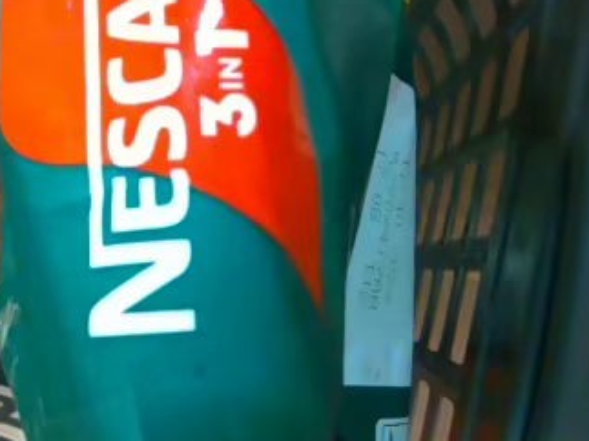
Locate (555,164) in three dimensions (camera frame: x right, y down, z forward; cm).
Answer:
(5.7, -1.3, 14.1)

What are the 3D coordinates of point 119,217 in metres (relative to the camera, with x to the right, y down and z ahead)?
(-0.020, 0.000, 0.066)

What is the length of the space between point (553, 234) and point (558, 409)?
1.42 inches

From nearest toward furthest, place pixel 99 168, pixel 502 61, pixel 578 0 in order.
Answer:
1. pixel 99 168
2. pixel 578 0
3. pixel 502 61

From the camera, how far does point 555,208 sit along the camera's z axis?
0.453 feet

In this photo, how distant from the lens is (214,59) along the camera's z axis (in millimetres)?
67

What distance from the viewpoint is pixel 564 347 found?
129mm

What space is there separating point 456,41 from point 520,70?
5.8 cm

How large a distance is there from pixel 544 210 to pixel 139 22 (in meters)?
0.108

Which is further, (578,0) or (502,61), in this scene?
(502,61)

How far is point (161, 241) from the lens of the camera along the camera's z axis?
6.6 centimetres

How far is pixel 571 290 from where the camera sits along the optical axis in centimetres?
13.0

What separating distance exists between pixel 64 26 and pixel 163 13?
12mm

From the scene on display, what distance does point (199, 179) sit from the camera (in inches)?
2.63

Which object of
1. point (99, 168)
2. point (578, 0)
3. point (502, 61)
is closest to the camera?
point (99, 168)

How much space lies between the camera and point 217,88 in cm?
6.8

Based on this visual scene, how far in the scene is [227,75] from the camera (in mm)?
68

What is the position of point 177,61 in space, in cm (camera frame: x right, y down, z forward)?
(-1.4, -1.9, 6.7)

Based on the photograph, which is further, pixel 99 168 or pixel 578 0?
pixel 578 0

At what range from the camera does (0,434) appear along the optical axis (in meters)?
0.288

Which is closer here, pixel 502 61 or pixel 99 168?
pixel 99 168
